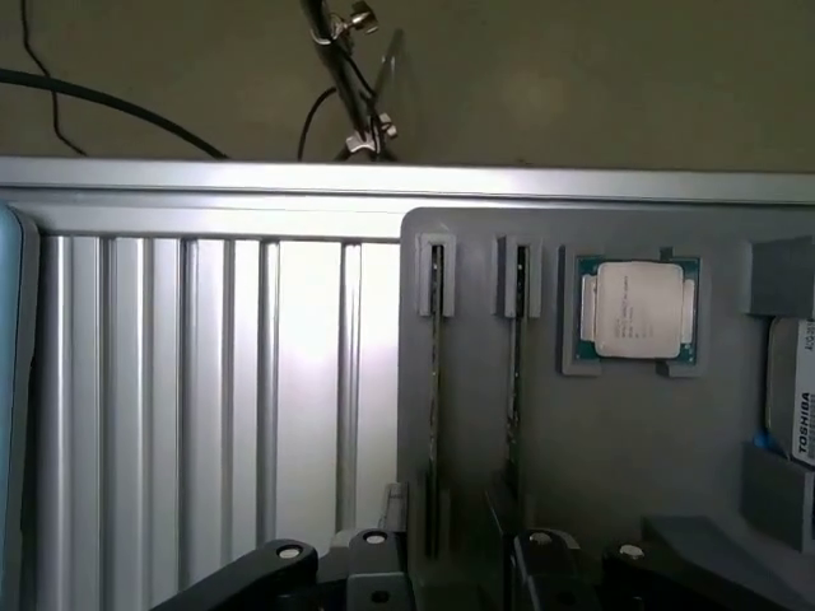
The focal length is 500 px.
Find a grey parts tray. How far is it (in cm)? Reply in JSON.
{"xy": [629, 439], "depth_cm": 23.3}
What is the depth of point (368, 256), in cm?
24.1
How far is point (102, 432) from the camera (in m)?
0.249
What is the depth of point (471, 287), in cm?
23.2
